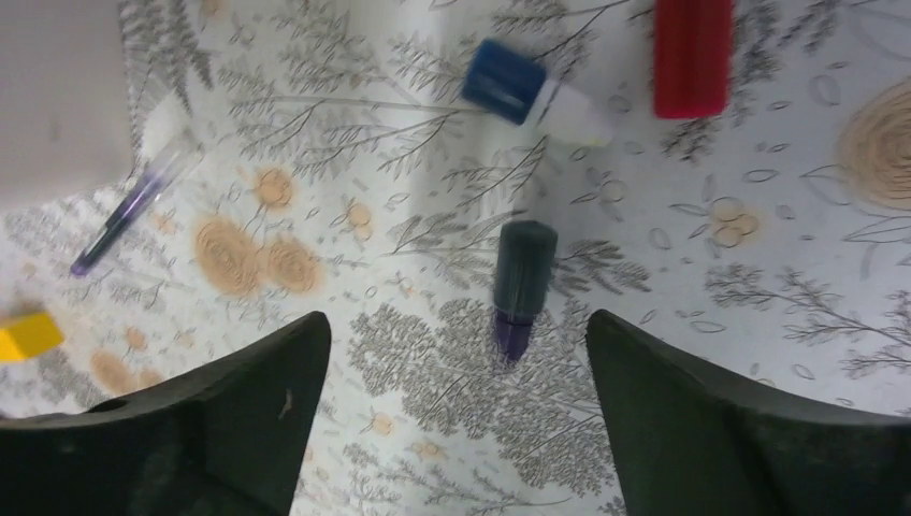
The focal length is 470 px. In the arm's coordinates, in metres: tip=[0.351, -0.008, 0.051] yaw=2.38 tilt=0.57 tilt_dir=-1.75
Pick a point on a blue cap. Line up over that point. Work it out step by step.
Blue cap: at (504, 80)
Going straight down, the gripper lands at: (492, 271)
Offset right in the image ≈ 0.006 m
Offset up in the image ≈ 0.071 m
Image right, in the arm's axes = (cos(yaw), sin(yaw)) = (cos(2.38), sin(2.38)) = (-0.724, 0.690)
Image up, in the arm's axes = (-sin(yaw), cos(yaw)) = (-0.690, -0.724)
Move = offset right × image right + offset up × image up = 0.006 × (-0.724, 0.690) + 0.071 × (-0.690, -0.724) = (-0.053, -0.047) m
Goal = tip + move = (0.351, -0.008) + (-0.053, -0.047) = (0.298, -0.055) m
Distance to move = √((-0.053)² + (-0.047)²) = 0.071 m
Lined up to begin with (within 0.02 m)? 0.071 ≥ 0.02, so no
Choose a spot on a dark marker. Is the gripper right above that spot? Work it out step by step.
Dark marker: at (526, 237)
Going straight down, the gripper lands at: (492, 271)
Offset right in the image ≈ 0.014 m
Offset up in the image ≈ 0.017 m
Image right, in the arm's axes = (cos(yaw), sin(yaw)) = (cos(2.38), sin(2.38)) = (-0.724, 0.690)
Image up, in the arm's axes = (-sin(yaw), cos(yaw)) = (-0.690, -0.724)
Move = offset right × image right + offset up × image up = 0.014 × (-0.724, 0.690) + 0.017 × (-0.690, -0.724) = (-0.022, -0.003) m
Goal = tip + move = (0.351, -0.008) + (-0.022, -0.003) = (0.329, -0.011) m
Distance to move = √((-0.022)² + (-0.003)²) = 0.022 m
Lined up (within 0.02 m)? 0.022 ≥ 0.02, so no
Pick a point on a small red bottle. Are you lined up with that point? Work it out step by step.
Small red bottle: at (694, 22)
Going straight down, the gripper lands at: (492, 271)
Offset right in the image ≈ 0.058 m
Offset up in the image ≈ 0.086 m
Image right, in the arm's axes = (cos(yaw), sin(yaw)) = (cos(2.38), sin(2.38)) = (-0.724, 0.690)
Image up, in the arm's axes = (-sin(yaw), cos(yaw)) = (-0.690, -0.724)
Move = offset right × image right + offset up × image up = 0.058 × (-0.724, 0.690) + 0.086 × (-0.690, -0.724) = (-0.101, -0.022) m
Goal = tip + move = (0.351, -0.008) + (-0.101, -0.022) = (0.250, -0.030) m
Distance to move = √((-0.101)² + (-0.022)²) = 0.103 m
Lined up (within 0.02 m)? 0.103 ≥ 0.02, so no
